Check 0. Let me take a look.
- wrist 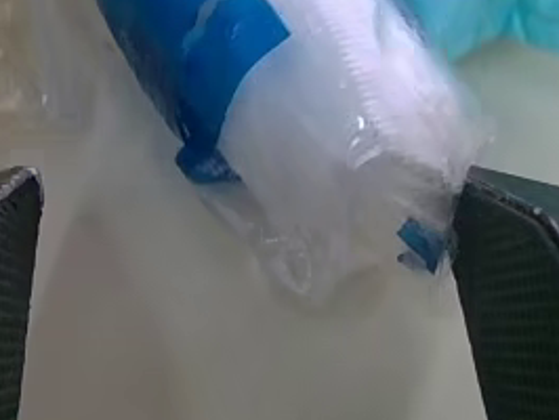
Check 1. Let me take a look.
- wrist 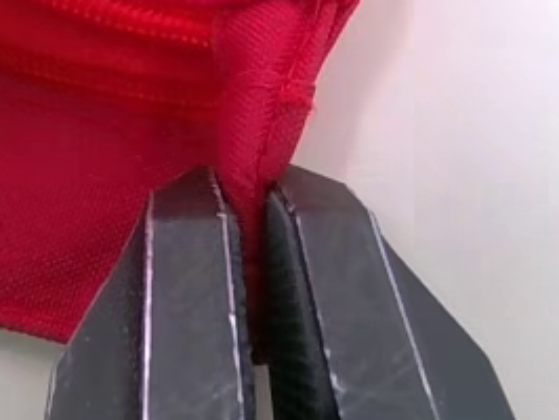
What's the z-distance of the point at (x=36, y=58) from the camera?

9.8 cm

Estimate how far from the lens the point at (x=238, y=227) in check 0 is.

11.8 cm

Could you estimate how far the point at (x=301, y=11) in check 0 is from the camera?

10.3 cm

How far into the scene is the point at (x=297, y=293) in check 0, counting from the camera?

11.5 cm

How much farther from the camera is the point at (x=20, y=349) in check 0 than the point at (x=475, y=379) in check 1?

2.5 cm

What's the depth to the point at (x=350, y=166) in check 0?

9.8 cm

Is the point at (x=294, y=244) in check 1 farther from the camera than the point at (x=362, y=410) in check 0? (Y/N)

N

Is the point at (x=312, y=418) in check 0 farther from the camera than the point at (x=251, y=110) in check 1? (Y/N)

Y

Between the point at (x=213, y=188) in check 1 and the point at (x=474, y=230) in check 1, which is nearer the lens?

the point at (x=213, y=188) in check 1

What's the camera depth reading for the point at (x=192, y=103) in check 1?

10.0 cm

